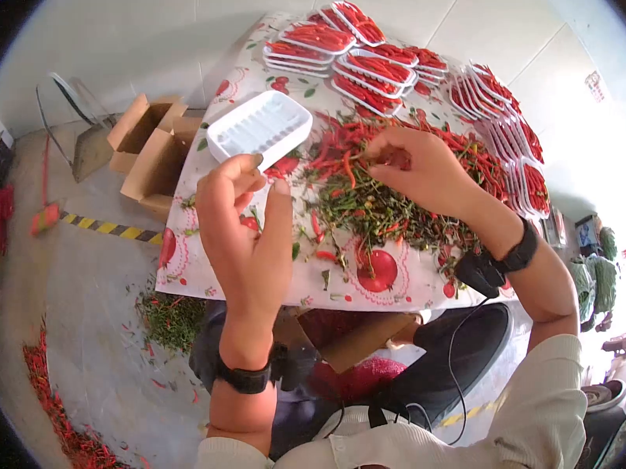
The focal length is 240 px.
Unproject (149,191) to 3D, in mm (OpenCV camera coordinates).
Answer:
(-502, -130, 599)

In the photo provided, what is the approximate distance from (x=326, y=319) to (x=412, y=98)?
64.5 cm

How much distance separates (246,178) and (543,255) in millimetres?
304

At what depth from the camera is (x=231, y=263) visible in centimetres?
15.8

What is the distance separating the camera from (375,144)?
23.7 cm

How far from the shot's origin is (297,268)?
0.955ft

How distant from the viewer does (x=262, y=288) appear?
16.6 centimetres

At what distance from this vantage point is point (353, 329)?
0.64m

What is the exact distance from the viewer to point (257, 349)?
185mm

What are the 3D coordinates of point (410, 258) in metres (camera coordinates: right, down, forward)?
(0.141, 0.035, 0.326)

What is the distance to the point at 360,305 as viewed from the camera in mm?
292

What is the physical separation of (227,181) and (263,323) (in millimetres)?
111

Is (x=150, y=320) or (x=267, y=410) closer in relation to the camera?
(x=267, y=410)

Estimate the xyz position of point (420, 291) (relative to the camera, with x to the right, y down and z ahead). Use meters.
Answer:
(0.154, 0.083, 0.314)

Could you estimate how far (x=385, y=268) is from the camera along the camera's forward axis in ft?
1.02

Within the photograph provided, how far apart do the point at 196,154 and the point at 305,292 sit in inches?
9.68

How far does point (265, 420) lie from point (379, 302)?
0.715 feet

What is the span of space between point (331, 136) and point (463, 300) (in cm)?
33.7

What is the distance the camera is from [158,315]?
641mm
